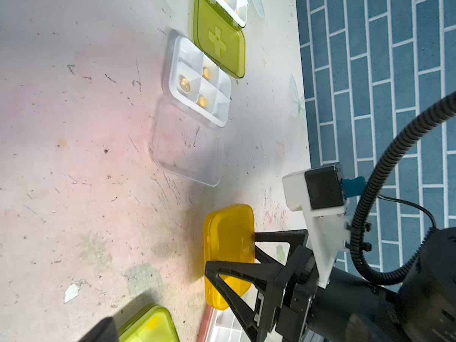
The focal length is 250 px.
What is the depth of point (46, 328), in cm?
17.6
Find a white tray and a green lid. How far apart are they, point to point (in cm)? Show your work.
White tray: at (189, 59), depth ≈ 27.5 cm
Green lid: at (219, 37), depth ≈ 32.6 cm
Difference across the image ≈ 5.8 cm
Depth difference = 32.6 − 27.5 = 5.1 cm
Straight-line distance = √(difference across the image² + depth difference²) = √(5.8² + 5.1²) = 7.7 cm
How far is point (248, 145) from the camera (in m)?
0.39
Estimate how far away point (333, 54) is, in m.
0.60
